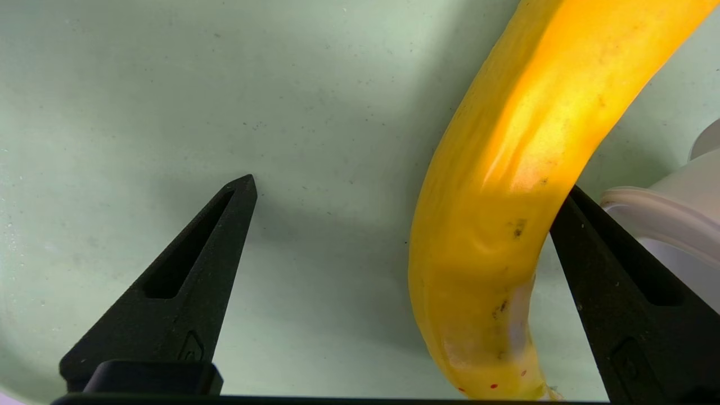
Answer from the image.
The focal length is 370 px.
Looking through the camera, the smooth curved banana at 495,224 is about nine centimetres away.
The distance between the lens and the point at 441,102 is twelve centimetres.
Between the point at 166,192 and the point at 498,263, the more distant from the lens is the point at 166,192.
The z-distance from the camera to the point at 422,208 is ten centimetres.
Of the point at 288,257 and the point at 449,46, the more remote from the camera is the point at 288,257.
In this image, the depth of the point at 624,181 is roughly twelve centimetres.
